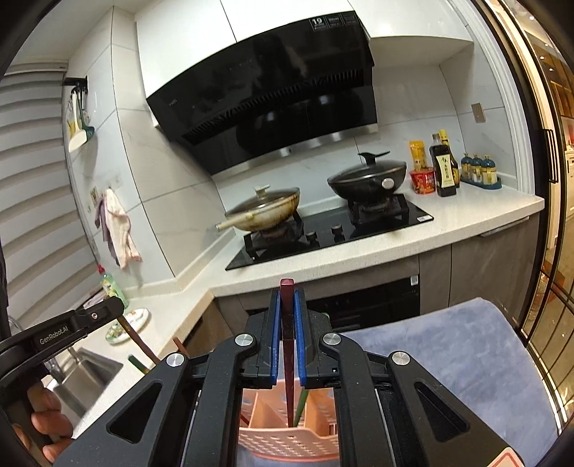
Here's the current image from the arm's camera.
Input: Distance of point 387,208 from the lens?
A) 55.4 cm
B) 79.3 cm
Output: B) 79.3 cm
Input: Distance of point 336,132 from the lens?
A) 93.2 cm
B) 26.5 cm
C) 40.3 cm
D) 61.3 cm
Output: A) 93.2 cm
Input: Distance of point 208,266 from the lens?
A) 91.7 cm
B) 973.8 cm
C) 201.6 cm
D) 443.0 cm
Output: A) 91.7 cm
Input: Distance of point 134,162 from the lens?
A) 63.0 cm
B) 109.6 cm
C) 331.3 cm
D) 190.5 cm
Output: A) 63.0 cm
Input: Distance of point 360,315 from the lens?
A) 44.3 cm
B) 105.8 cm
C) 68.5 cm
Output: C) 68.5 cm
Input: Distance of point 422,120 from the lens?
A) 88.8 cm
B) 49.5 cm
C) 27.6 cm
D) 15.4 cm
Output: A) 88.8 cm
